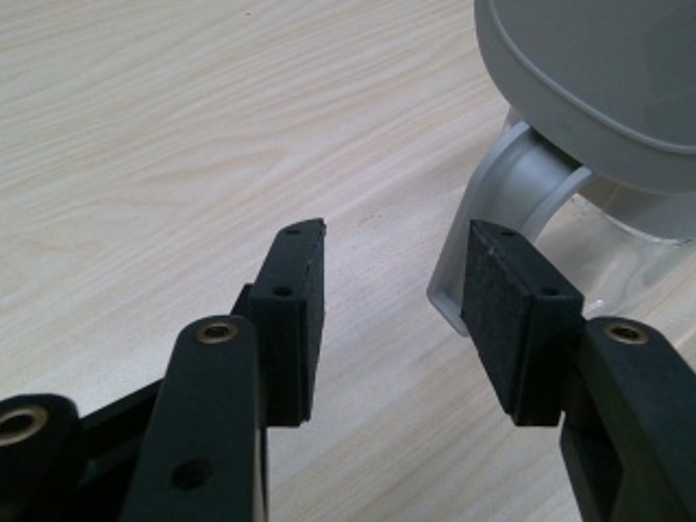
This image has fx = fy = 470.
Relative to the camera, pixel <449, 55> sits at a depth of 11.4in.
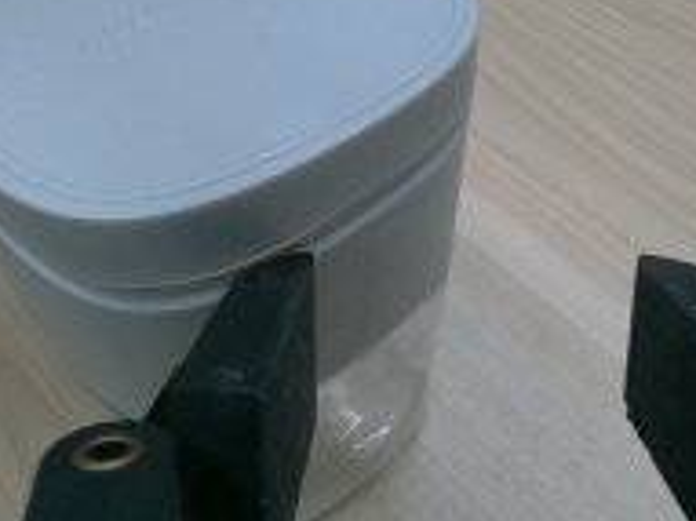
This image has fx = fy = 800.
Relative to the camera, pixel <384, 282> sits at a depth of 4.9in.
